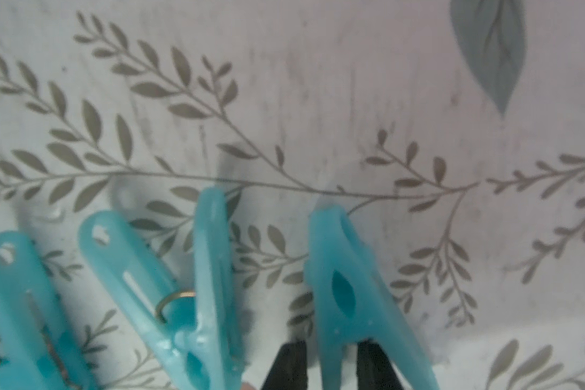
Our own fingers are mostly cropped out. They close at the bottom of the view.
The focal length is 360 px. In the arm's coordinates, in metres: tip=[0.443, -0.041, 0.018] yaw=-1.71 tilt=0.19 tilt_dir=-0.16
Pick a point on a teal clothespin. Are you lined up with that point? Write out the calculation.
Teal clothespin: pixel (358, 314)
Going straight down, the gripper lands at: (332, 366)
Gap right in the picture ≈ 0.007 m
Gap up in the picture ≈ 0.017 m
Picture right, in the arm's axes = (cos(yaw), sin(yaw)) = (cos(-1.71), sin(-1.71)) = (-0.139, -0.990)
Picture up, in the arm's axes = (-sin(yaw), cos(yaw)) = (0.990, -0.139)
Move = gap right × picture right + gap up × picture up = 0.007 × (-0.139, -0.990) + 0.017 × (0.990, -0.139) = (0.016, -0.009) m
Goal = tip + move = (0.443, -0.041) + (0.016, -0.009) = (0.459, -0.050) m
Distance to move = √(0.016² + (-0.009)²) = 0.018 m
Lined up (within 0.02 m)? 0.018 < 0.02, so yes
